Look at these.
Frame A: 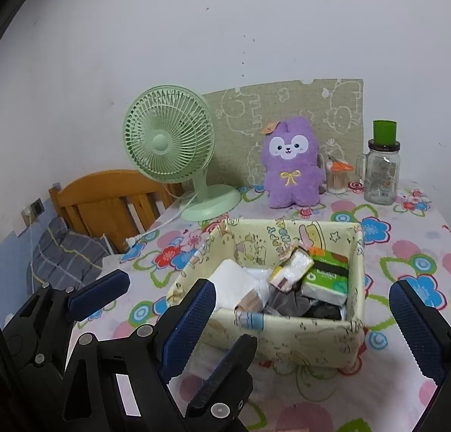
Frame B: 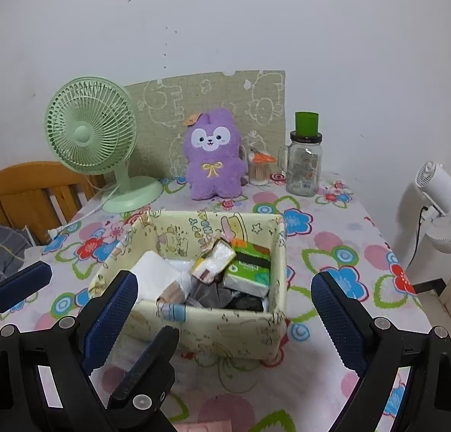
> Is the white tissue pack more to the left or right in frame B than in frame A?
left
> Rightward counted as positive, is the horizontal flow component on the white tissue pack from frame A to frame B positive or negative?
negative
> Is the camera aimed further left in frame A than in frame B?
yes
